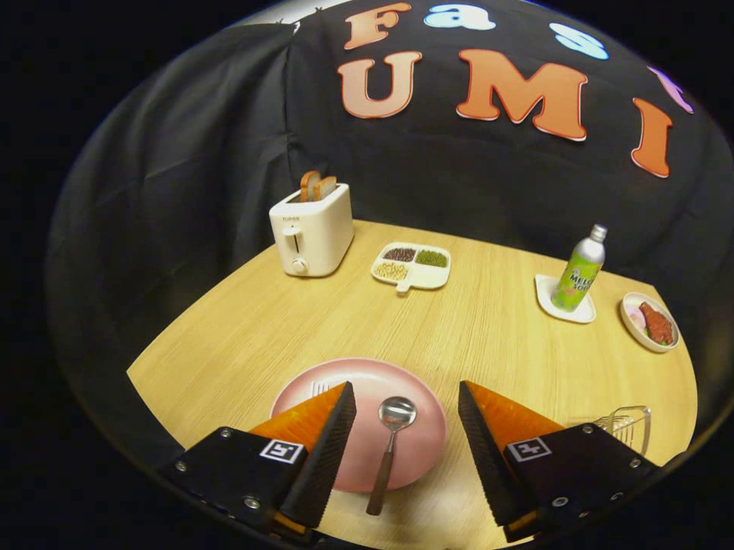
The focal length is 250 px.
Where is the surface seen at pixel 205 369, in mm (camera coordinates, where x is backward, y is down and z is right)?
(-310, 163, -266)

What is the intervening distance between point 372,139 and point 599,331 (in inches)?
32.86

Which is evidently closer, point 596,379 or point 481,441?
point 481,441

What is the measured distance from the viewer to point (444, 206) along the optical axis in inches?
27.67

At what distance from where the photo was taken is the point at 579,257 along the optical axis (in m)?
0.305

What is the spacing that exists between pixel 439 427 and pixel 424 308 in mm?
236

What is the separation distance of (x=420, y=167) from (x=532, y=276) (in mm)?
474

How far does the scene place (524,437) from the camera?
0.206 feet

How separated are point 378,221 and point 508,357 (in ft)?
2.256

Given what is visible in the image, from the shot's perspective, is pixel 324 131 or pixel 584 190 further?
pixel 324 131

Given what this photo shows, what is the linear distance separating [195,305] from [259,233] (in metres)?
0.543

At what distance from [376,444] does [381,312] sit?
24.5 cm

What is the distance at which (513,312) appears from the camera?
38.3 cm

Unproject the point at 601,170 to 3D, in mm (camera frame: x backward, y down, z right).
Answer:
(-369, -328, 577)

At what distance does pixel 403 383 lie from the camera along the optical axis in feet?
0.906

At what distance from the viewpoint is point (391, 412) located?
232 mm

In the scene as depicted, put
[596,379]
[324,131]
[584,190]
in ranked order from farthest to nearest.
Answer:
[324,131], [584,190], [596,379]

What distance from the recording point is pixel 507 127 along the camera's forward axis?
1.509 ft

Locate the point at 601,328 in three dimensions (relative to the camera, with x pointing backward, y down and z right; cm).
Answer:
(-30.4, 11.1, 43.1)

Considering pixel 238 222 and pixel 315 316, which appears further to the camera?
pixel 238 222

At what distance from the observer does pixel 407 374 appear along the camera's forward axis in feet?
0.905

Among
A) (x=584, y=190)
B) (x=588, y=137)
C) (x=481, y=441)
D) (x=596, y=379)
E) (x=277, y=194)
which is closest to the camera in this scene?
(x=481, y=441)

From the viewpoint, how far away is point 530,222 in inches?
22.94
